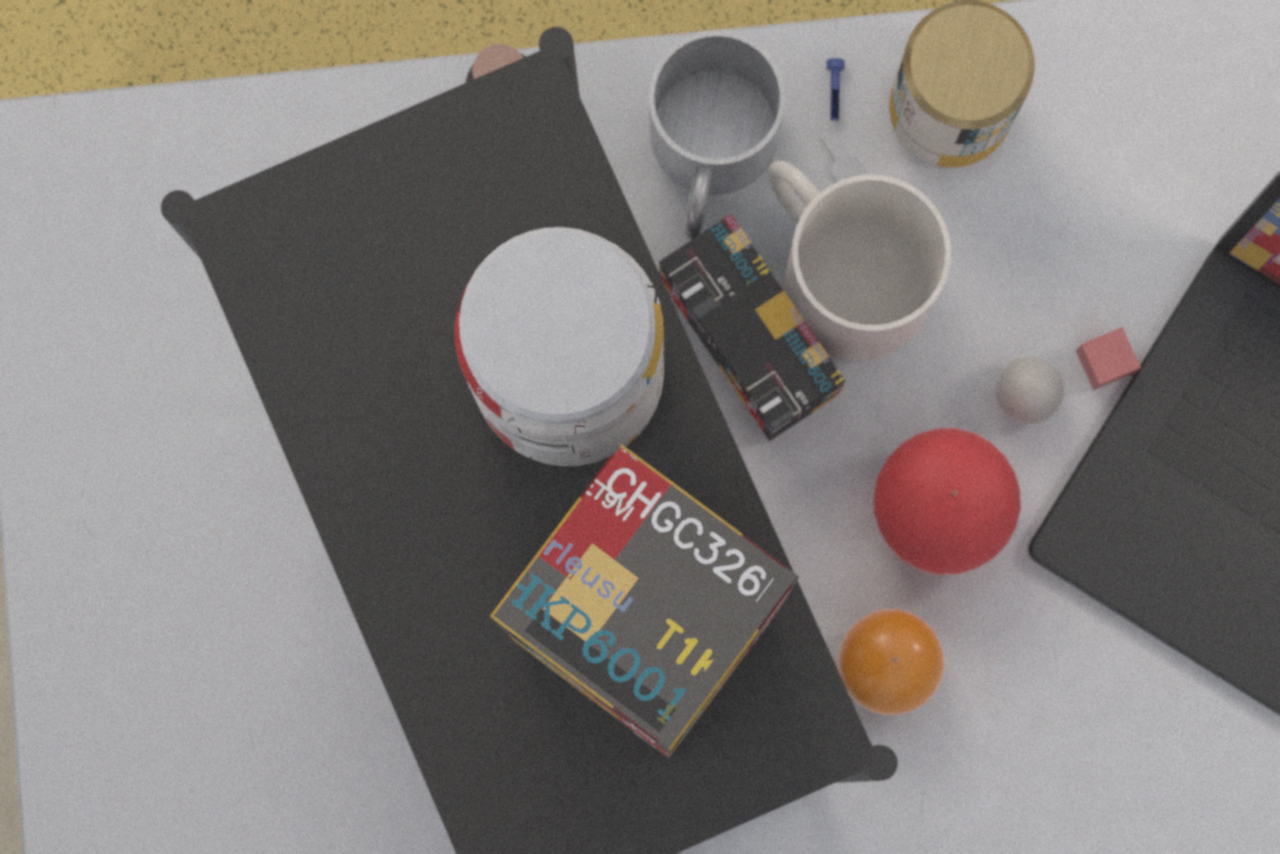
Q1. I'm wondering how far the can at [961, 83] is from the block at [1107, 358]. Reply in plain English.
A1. About 0.19 meters, straight-line.

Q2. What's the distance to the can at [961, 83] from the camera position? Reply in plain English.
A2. I'd estimate 1.61 meters.

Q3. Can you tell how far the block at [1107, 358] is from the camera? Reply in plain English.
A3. Its depth is about 1.67 meters.

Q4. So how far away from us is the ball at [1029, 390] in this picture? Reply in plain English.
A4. Around 1.66 meters.

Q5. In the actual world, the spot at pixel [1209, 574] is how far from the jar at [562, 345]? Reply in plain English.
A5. About 0.75 meters, straight-line.

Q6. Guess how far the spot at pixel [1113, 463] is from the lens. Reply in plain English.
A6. Estimated at 1.68 meters.

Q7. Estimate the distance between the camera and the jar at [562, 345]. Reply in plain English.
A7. That's 1.02 meters.

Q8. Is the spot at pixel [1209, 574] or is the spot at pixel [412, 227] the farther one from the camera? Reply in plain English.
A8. The spot at pixel [1209, 574] lies farther out.

